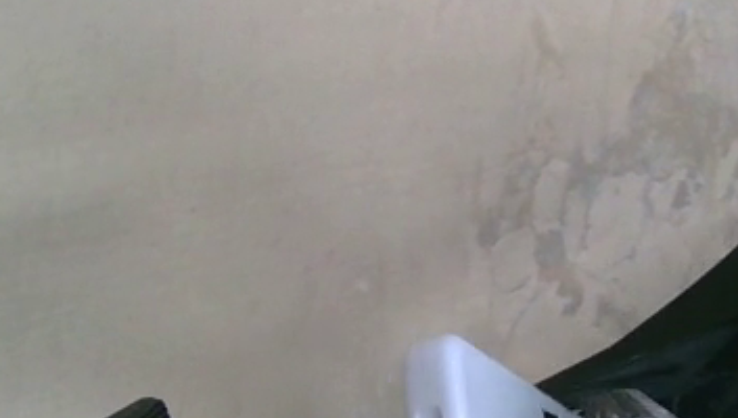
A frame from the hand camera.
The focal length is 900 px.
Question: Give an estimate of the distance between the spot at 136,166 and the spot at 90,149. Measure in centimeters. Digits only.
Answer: 1.7

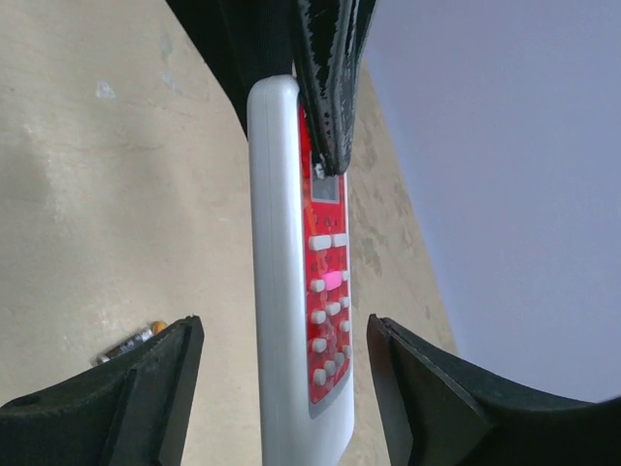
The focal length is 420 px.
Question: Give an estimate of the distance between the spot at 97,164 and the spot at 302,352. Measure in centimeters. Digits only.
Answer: 26.9

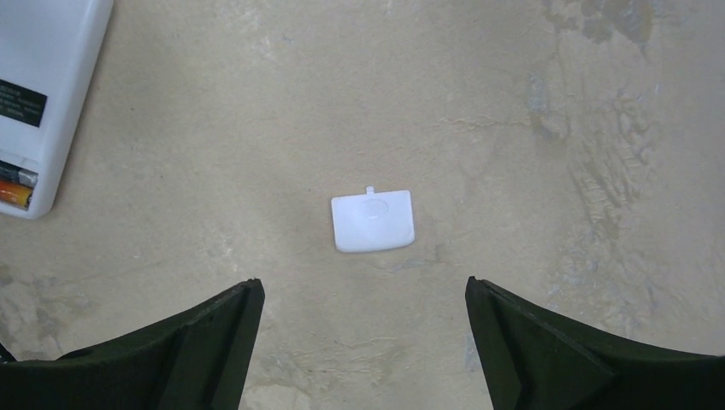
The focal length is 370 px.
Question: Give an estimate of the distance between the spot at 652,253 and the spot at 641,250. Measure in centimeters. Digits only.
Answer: 0.9

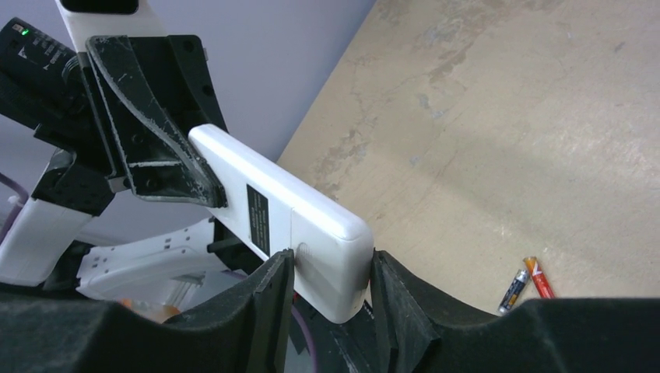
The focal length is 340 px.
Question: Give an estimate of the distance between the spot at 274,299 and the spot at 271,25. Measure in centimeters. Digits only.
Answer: 64.7

